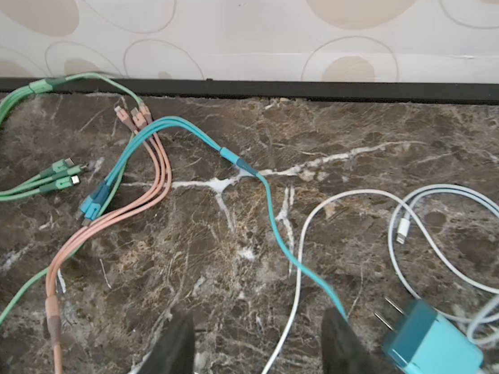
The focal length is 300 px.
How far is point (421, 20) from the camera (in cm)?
27.6
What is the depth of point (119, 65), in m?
0.380
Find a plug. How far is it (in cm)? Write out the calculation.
Pixel: (425, 345)
Edges: (403, 372), (449, 322)
Size in pixels = sqrt((449 - 403)^2 + (372 - 322)^2) = 68 px
Real size: about 4.2 cm
Depth = focal length * real size / size in pixels = 300 * 4.2 / 68 = 18.5 cm
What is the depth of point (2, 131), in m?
0.360
